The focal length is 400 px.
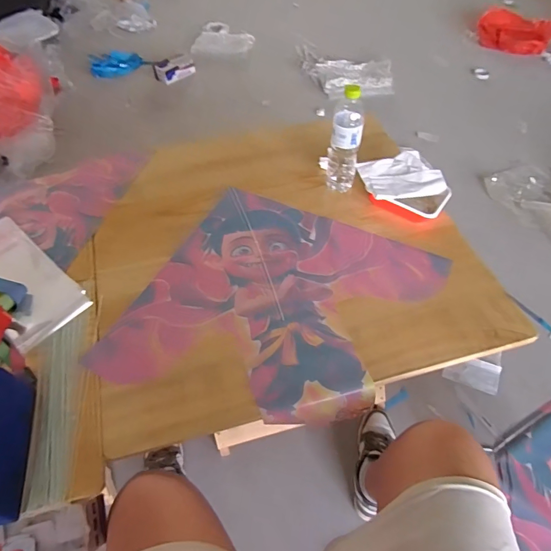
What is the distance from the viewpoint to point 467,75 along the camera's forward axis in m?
2.106

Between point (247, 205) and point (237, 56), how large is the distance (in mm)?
1813

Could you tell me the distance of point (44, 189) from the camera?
0.962 metres

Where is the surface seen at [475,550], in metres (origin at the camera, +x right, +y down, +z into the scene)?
(0.236, 0.325, 0.437)

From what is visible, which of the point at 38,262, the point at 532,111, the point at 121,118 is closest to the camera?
the point at 38,262

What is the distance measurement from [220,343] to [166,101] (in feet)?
6.160

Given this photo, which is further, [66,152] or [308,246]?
[66,152]

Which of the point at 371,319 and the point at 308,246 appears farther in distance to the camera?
the point at 308,246

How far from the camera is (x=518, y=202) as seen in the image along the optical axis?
1571 millimetres

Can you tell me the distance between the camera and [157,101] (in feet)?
7.188

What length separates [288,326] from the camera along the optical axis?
72.5 centimetres

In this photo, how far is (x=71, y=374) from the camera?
0.663 meters

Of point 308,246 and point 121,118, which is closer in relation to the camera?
point 308,246

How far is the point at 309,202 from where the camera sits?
0.946 meters

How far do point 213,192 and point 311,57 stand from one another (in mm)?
1755

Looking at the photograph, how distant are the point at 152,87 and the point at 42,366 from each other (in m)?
1.915

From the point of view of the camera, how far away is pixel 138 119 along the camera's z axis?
2.141 metres

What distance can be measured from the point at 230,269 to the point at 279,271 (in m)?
0.099

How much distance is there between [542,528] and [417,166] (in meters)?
0.731

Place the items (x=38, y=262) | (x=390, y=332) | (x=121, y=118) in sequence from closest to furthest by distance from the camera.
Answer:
(x=390, y=332), (x=38, y=262), (x=121, y=118)

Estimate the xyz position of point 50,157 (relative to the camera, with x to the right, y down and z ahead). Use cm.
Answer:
(-104.6, -53.4, 189.7)

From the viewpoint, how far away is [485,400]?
1.118 meters

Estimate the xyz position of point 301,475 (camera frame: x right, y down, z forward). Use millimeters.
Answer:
(71, 546, 1025)
